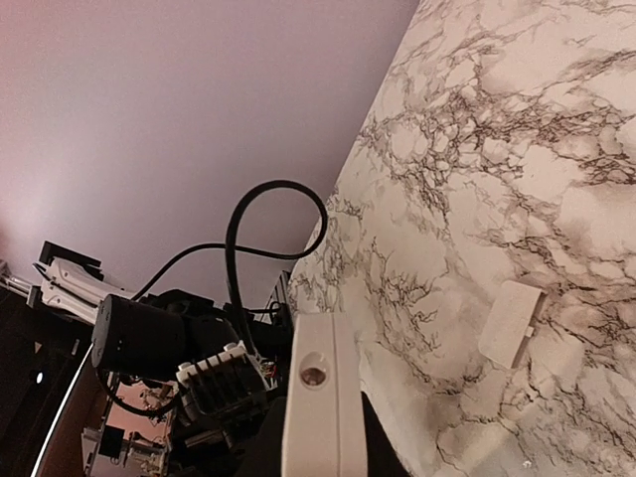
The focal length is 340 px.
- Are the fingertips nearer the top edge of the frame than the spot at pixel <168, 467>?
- Yes.
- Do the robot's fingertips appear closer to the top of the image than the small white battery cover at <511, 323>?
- No.
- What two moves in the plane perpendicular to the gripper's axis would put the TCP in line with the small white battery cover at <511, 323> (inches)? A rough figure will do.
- It's 5 in right and 2 in down in the gripper's frame.
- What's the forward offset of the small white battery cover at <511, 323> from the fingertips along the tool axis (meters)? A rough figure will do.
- Approx. 0.08 m.
